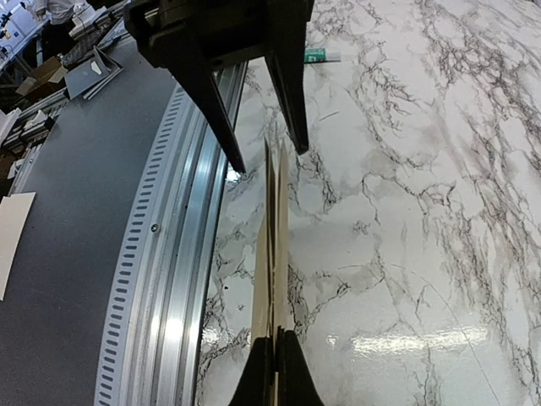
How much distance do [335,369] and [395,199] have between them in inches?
6.60

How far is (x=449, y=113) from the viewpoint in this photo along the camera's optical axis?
298 millimetres

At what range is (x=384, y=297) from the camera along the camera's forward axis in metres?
0.228

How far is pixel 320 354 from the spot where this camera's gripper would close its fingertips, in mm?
154

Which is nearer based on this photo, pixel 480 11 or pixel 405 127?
pixel 405 127

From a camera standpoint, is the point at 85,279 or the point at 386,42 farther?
the point at 386,42

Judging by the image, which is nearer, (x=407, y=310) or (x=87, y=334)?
(x=407, y=310)

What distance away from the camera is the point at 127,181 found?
384 mm

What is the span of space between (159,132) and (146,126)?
38mm

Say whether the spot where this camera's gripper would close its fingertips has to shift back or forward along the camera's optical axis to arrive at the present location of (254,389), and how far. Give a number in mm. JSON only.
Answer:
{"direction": "back", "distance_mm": 30}

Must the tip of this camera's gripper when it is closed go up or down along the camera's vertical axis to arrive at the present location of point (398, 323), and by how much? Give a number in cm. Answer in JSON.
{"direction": "down", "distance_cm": 5.1}

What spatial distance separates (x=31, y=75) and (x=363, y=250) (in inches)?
127.99

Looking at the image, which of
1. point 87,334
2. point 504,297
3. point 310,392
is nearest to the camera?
point 310,392

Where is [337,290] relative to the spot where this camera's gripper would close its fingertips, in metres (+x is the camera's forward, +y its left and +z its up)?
(0.149, -0.064, -0.026)

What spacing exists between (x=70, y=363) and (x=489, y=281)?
0.468 m

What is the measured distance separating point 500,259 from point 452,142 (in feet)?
0.460

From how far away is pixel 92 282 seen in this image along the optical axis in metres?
0.318

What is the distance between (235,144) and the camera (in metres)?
0.143

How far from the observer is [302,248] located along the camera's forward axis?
10.62 inches

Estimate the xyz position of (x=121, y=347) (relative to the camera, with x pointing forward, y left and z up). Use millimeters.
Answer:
(267, 156, -159)

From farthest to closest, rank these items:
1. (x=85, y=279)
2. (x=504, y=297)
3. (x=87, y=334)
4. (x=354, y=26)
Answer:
(x=354, y=26)
(x=85, y=279)
(x=87, y=334)
(x=504, y=297)

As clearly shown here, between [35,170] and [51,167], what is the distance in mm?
71

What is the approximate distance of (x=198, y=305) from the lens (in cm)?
27.0

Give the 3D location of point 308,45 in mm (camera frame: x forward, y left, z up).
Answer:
(429, -74, 256)

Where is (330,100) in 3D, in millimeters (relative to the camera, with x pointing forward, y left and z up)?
(354, -85, 130)

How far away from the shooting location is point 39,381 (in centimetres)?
26.4

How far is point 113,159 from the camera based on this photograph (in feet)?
1.377
